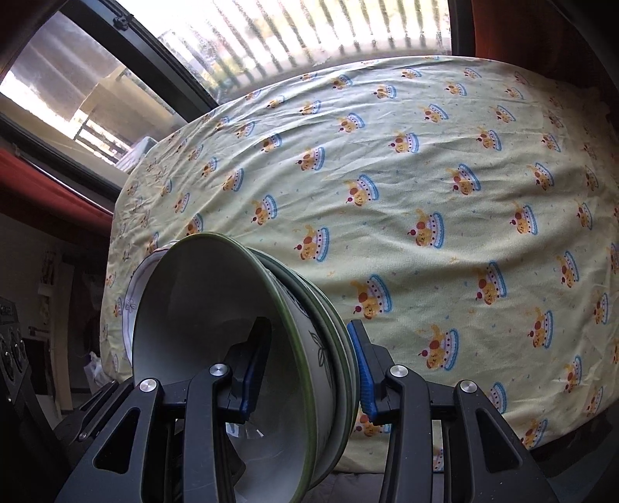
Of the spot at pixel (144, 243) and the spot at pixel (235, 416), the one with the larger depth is the spot at pixel (144, 243).
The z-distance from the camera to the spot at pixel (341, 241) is 23.7cm.
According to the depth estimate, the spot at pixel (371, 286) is 21.3cm from the camera.
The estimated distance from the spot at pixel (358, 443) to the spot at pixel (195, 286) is 19.9cm.
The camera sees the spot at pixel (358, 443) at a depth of 17.5cm.
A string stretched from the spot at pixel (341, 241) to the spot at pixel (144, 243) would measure 36.4cm.
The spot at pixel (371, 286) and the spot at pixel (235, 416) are 17.2cm apart.
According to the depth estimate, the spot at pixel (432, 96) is 24.2cm from the camera.
